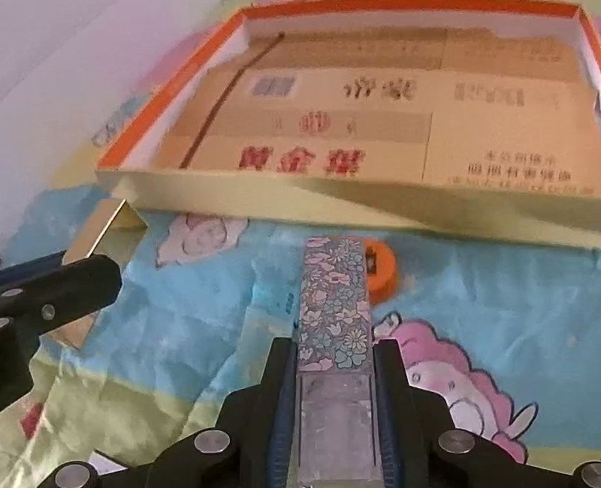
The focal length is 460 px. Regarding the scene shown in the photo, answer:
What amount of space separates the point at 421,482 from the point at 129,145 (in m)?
0.275

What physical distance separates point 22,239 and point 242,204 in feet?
0.586

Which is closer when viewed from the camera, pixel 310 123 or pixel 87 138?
pixel 310 123

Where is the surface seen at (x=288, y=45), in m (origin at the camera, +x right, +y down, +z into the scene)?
(-0.012, -0.170, 0.373)

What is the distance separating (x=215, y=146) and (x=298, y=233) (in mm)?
102

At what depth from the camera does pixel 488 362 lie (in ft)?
0.540

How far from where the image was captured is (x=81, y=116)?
362mm

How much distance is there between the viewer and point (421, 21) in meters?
0.344

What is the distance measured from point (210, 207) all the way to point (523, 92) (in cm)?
20.6

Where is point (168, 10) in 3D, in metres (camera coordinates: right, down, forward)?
(-0.152, -0.258, 0.456)

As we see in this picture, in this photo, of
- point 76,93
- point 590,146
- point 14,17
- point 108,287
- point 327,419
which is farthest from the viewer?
point 76,93

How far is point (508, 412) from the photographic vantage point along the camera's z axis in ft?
0.493

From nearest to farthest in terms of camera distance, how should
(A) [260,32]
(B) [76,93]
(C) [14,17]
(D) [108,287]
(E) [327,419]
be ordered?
(E) [327,419] → (D) [108,287] → (C) [14,17] → (B) [76,93] → (A) [260,32]

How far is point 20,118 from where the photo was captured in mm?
302

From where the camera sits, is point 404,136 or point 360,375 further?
point 404,136

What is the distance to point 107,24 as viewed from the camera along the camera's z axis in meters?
0.374

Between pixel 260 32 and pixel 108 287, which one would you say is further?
pixel 260 32

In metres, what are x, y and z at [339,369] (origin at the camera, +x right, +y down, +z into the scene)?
(0.009, 0.031, 0.111)

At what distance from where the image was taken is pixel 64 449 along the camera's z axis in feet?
0.589

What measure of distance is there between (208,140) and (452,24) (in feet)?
0.718

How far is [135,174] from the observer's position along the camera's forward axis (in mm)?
246

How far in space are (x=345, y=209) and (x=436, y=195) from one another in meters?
0.045

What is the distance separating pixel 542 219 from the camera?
182 millimetres
